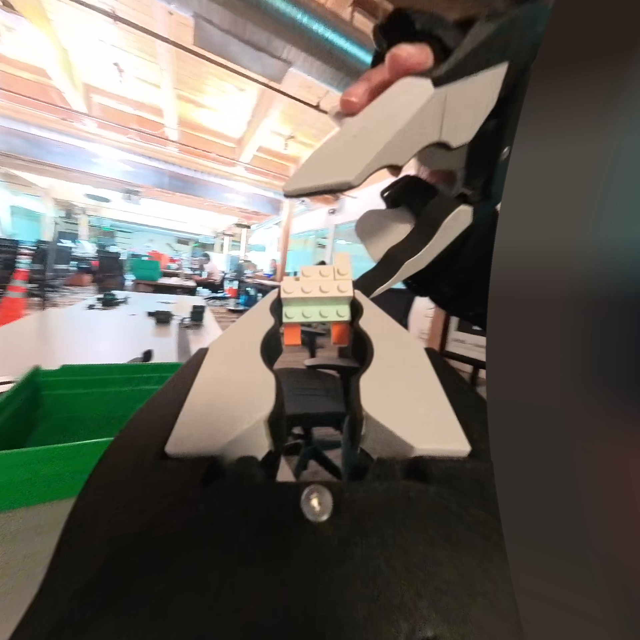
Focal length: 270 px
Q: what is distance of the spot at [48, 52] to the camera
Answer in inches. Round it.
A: 118 in
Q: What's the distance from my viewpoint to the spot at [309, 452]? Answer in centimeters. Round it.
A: 128 cm
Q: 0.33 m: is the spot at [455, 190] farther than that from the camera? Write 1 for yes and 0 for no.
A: 0
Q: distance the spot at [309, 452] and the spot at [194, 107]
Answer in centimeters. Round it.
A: 547 cm
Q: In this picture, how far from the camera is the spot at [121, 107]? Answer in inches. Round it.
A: 183 in
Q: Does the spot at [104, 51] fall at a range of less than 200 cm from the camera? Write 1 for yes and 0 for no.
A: 0
